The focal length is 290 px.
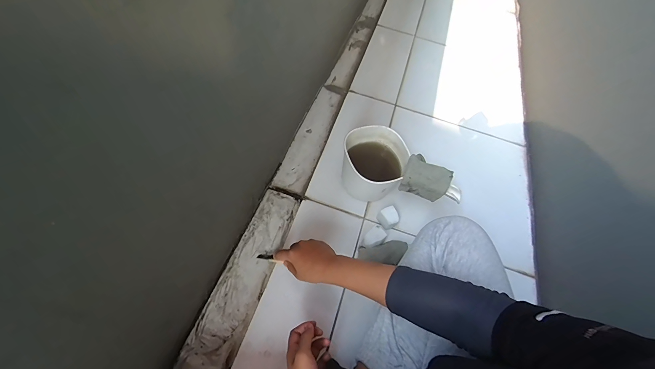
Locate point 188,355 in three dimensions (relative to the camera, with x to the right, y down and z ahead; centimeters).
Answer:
(-24.2, 29.6, 50.2)

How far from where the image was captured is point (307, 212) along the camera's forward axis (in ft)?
2.129

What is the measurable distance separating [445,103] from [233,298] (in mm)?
1334

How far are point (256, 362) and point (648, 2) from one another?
29.54 inches

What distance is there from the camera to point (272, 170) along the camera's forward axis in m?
0.686

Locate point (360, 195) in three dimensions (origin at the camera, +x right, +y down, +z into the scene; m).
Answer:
(0.078, 0.026, 0.681)

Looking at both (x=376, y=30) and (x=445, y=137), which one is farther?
(x=376, y=30)

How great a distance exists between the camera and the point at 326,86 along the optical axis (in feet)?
2.939

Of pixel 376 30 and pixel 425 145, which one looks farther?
pixel 376 30

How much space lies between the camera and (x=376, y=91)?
0.878 meters

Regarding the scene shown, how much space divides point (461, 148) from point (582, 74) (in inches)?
11.41

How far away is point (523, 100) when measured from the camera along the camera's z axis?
93.6cm

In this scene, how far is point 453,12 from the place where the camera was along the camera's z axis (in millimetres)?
1636

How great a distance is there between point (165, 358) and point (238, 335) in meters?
0.117

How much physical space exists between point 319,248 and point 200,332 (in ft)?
0.860

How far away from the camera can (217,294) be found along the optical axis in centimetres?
55.8

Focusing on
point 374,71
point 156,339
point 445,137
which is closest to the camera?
point 156,339

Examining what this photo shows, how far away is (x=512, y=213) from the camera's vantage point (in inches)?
28.69

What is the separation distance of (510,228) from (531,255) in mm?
73

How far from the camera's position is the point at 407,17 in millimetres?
1097

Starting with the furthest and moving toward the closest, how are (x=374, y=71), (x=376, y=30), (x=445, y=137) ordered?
1. (x=376, y=30)
2. (x=374, y=71)
3. (x=445, y=137)

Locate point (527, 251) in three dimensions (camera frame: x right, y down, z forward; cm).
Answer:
(46.5, 15.6, 67.0)
